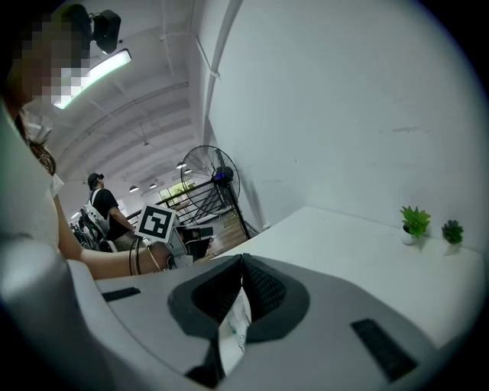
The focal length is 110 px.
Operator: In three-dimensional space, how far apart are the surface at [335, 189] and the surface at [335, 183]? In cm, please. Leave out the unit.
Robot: 2.7
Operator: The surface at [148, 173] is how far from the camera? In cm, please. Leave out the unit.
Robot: 396.2
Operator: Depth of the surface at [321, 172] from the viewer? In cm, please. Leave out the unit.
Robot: 43.5
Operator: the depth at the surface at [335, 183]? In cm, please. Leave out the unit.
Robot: 39.2
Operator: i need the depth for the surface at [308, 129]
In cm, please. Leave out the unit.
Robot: 40.4
